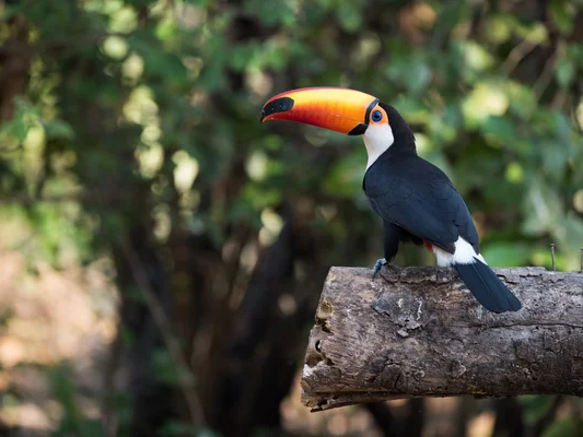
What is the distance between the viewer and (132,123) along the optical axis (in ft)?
32.2

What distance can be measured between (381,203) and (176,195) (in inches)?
173

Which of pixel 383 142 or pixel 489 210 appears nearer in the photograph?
pixel 383 142

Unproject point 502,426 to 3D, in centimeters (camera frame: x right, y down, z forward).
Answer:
(147, 145, 1163)

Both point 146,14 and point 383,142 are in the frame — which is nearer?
point 383,142

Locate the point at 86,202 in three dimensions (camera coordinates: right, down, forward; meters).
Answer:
(-1.20, -0.09, 9.78)

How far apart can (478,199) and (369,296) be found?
502 cm

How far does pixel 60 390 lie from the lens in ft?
34.1

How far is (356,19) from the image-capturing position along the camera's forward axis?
30.8ft

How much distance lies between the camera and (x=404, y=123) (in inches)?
274

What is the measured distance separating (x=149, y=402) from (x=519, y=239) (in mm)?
5201

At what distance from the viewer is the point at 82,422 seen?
33.9 ft

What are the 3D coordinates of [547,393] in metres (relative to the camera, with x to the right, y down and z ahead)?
(0.73, 0.50, 4.76)

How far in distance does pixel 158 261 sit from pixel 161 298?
277 millimetres

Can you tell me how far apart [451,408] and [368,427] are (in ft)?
2.62

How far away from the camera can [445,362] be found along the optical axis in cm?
455

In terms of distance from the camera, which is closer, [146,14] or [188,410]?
[146,14]

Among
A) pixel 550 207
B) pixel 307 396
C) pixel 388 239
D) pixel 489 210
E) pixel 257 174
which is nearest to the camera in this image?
pixel 307 396

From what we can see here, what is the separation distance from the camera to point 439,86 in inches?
354

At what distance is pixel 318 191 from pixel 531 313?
6.33 metres

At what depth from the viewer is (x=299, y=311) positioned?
490 inches

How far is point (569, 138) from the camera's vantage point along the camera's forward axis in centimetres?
794

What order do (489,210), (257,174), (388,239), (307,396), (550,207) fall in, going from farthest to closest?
(257,174) > (489,210) > (550,207) > (388,239) > (307,396)
